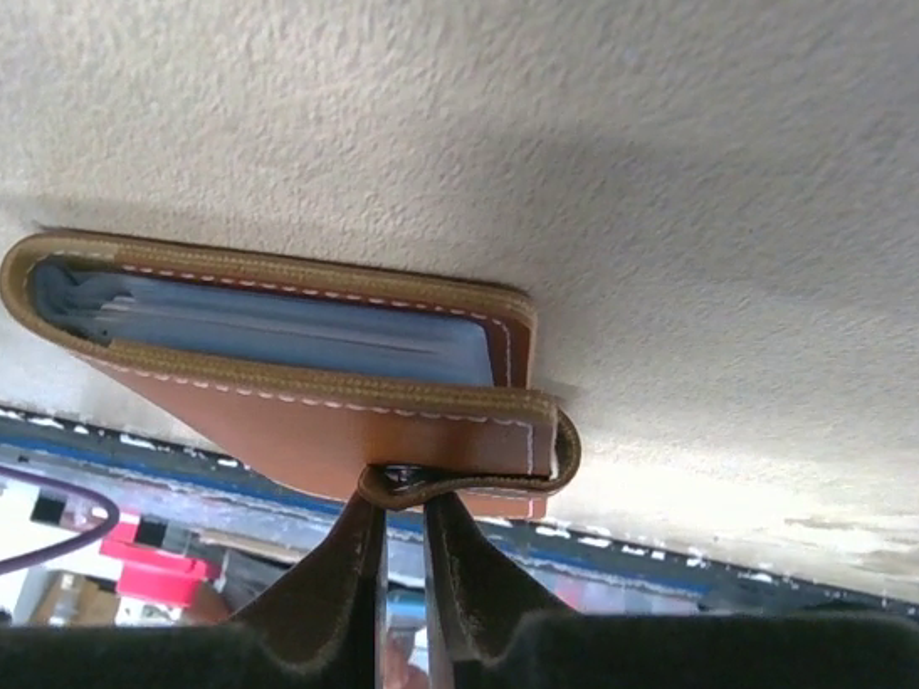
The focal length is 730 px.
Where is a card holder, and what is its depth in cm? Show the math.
Location: (313, 424)
Opposite edges: (59, 345), (559, 412)
Size in pixels = sqrt((559 - 59)^2 + (412 - 345)^2) = 504 px
True size ≈ 6.8 cm
Depth = focal length * true size / size in pixels = 730 * 6.8 / 504 = 9.8 cm
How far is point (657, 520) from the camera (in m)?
0.224
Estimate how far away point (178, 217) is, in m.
0.085
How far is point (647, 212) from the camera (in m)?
0.066
